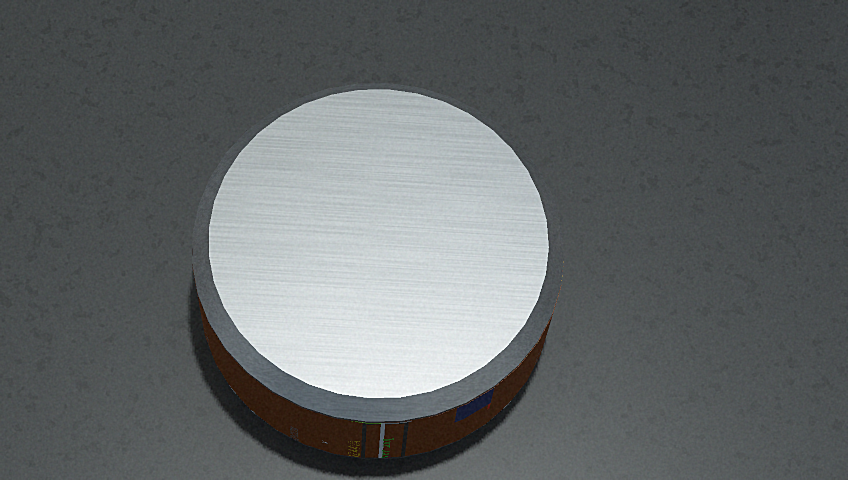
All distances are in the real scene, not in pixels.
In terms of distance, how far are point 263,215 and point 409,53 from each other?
8.1cm

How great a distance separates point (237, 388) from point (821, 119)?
0.168m

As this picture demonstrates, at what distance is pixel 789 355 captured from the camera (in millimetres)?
423

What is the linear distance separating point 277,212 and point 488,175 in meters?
0.049

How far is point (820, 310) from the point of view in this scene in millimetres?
429

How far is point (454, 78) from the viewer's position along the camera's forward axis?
45.2 cm

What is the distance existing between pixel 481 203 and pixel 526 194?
0.011m

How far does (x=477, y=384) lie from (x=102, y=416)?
9.2cm

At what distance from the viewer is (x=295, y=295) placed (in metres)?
0.386

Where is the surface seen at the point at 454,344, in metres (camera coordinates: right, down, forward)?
(0.007, 0.023, 0.383)

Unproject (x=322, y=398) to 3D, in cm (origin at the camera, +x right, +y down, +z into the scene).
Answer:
(-2.2, 3.4, 37.8)

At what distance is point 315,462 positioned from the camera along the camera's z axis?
0.407 m

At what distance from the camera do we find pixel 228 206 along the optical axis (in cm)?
39.4

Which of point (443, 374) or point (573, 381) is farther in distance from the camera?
point (573, 381)

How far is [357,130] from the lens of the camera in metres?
0.404

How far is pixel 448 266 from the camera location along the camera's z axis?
1.282ft

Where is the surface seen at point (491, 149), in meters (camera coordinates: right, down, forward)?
(0.016, -0.021, 0.404)

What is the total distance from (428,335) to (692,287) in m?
0.081

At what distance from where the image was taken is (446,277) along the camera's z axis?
390 mm

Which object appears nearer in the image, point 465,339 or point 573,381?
point 465,339
